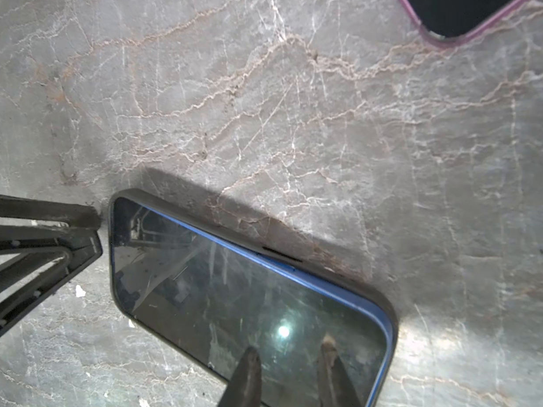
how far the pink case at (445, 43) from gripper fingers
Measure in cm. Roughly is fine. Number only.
11
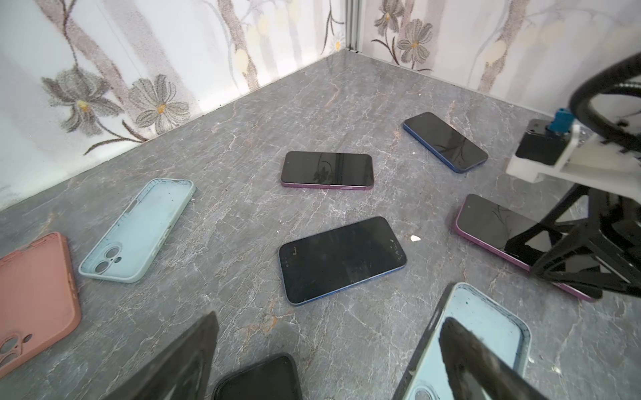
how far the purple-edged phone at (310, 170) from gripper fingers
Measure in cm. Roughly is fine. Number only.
28
